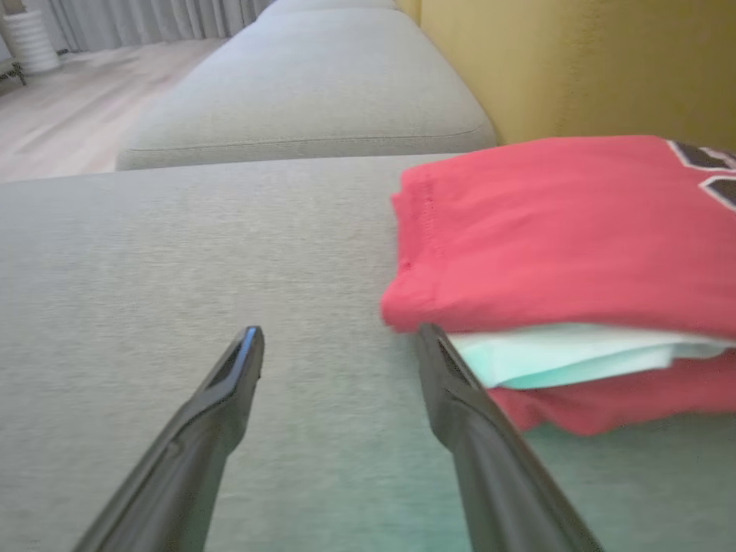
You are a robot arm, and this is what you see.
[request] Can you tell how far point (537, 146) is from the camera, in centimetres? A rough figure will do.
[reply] about 22 cm
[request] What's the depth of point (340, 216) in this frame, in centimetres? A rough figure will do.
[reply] about 26 cm
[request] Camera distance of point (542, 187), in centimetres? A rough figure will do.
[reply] about 19 cm
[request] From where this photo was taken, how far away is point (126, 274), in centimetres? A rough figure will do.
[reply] about 21 cm
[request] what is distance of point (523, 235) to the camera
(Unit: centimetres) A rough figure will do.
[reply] about 17 cm
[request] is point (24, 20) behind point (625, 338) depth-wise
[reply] yes
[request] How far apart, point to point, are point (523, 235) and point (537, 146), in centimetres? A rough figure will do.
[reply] about 8 cm
